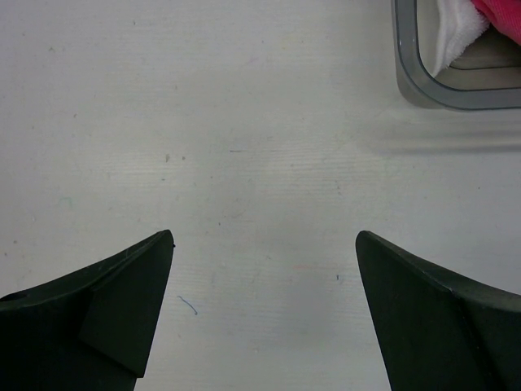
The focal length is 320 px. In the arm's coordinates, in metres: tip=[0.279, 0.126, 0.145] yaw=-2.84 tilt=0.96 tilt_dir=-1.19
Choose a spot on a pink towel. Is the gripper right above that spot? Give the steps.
Pink towel: at (503, 12)
Where the gripper would land: (282, 233)
Error right in the image ≈ 0.160 m
Error up in the image ≈ 0.157 m
Image right, in the arm's axes = (cos(yaw), sin(yaw)) = (cos(-2.84), sin(-2.84)) = (-0.955, -0.297)
Image up, in the arm's axes = (-sin(yaw), cos(yaw)) = (0.297, -0.955)
Move = error right × image right + error up × image up = 0.160 × (-0.955, -0.297) + 0.157 × (0.297, -0.955) = (-0.106, -0.197) m
Goal = tip + move = (0.279, 0.126) + (-0.106, -0.197) = (0.173, -0.071) m
Distance to move = √((-0.106)² + (-0.197)²) = 0.224 m
Lined up (within 0.02 m)? 0.224 ≥ 0.02, so no
